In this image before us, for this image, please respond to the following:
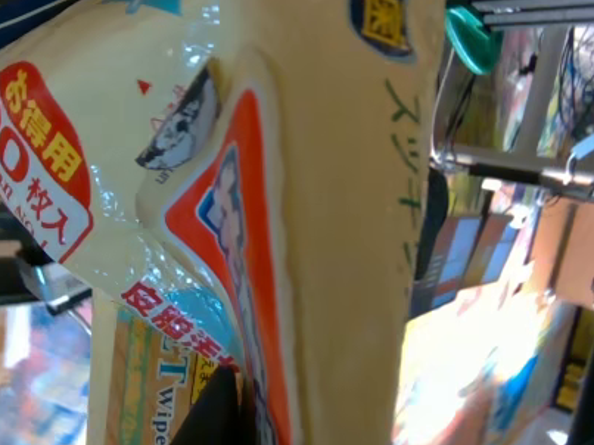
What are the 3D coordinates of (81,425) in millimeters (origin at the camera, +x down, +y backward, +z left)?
(419, -955, 445)

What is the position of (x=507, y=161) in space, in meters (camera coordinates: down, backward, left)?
(-0.162, -1.304, -0.555)

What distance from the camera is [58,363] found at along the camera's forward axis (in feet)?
2.895

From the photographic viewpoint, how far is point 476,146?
138.1 cm

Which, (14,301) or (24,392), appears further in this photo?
(24,392)

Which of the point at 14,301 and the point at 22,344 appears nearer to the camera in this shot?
the point at 14,301

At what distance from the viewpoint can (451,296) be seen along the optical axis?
6.574 feet

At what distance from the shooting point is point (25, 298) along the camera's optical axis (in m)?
0.385

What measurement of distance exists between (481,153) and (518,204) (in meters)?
1.103

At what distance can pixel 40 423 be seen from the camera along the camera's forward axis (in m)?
0.881

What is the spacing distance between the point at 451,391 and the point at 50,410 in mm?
1942

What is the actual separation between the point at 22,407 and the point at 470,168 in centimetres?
122.7

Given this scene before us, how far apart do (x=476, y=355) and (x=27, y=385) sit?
7.114 feet

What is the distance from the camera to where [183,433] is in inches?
2.52

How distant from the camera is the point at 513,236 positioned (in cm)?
241.1

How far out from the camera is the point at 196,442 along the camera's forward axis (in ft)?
0.202

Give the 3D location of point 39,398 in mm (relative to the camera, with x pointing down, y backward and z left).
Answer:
(333, -866, 487)

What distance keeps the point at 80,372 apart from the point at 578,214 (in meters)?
3.401

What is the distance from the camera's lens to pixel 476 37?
295mm

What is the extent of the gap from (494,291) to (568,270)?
142.2 centimetres
